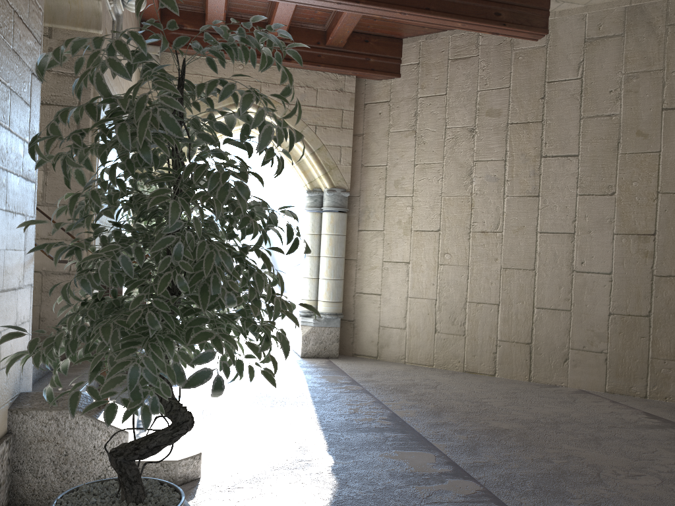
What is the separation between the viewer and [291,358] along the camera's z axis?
5.92 m

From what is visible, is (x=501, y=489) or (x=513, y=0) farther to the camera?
(x=513, y=0)

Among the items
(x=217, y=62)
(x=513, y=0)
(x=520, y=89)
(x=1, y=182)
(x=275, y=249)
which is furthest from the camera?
(x=217, y=62)

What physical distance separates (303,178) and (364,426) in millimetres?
3300

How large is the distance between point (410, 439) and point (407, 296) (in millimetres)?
2760

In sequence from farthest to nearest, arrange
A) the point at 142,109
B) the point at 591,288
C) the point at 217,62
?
the point at 217,62 → the point at 591,288 → the point at 142,109

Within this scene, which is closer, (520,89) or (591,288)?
(591,288)

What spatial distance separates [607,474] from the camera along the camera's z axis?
2.90 metres

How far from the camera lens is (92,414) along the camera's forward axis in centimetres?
219

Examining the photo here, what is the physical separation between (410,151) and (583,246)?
1.93 metres

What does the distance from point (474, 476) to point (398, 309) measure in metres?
3.29

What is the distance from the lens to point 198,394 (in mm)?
3662

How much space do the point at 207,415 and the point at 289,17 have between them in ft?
11.7

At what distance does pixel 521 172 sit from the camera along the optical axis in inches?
211

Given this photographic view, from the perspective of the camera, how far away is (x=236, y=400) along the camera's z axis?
4.04m

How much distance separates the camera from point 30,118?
2217 mm

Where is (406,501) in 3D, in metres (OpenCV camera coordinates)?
(0.29, 0.92, 2.43)

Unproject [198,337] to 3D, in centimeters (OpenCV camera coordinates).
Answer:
(-32, 13, 134)

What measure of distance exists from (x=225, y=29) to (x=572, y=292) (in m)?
4.32

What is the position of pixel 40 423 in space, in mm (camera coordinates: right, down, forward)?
(-1084, 525, 2132)

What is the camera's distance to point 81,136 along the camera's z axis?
4.47 feet

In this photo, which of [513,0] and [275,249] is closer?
[275,249]

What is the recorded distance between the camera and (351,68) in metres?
5.89
